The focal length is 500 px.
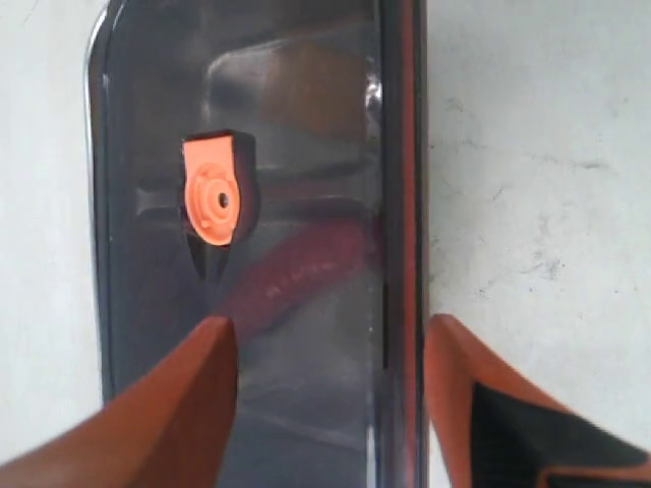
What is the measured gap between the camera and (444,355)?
0.333 ft

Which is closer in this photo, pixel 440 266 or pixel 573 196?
pixel 573 196

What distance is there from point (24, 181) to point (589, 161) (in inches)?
14.22

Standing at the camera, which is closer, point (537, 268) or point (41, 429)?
point (537, 268)

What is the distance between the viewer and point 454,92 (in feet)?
0.650

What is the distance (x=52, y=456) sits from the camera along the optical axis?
6.4 centimetres

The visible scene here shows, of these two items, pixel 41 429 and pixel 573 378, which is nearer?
pixel 573 378

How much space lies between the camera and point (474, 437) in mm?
86

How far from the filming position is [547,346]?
18.7 cm

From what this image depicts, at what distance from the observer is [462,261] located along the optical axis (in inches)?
7.89

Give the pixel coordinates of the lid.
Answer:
[296,398]

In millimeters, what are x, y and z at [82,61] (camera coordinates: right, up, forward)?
(-155, 103, 325)

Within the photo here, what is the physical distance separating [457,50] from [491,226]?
7.0cm

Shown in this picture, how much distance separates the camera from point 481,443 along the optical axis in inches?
3.24

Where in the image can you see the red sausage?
(296, 276)

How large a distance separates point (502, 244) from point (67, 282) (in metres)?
0.285

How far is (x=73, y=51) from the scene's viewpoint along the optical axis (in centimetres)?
33.0

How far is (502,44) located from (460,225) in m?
0.070

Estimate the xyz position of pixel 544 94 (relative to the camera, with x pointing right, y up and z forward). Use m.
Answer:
(0.079, 0.046, 0.182)
